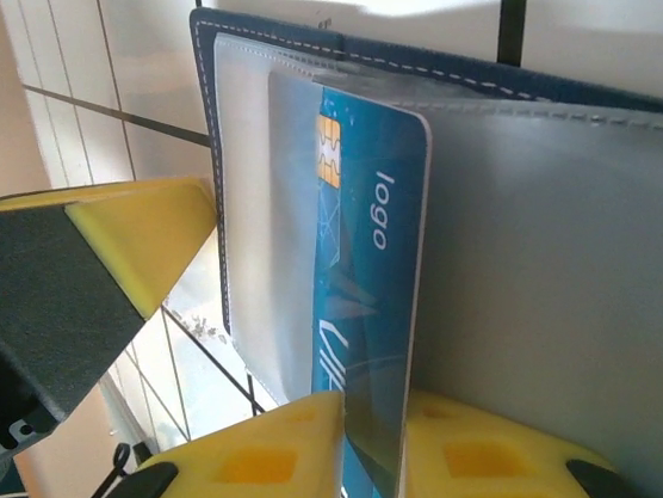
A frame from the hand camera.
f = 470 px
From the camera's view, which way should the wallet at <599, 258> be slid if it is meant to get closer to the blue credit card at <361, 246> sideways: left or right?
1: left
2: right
1
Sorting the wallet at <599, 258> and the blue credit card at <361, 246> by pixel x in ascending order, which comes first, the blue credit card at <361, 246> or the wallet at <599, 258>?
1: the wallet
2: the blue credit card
2
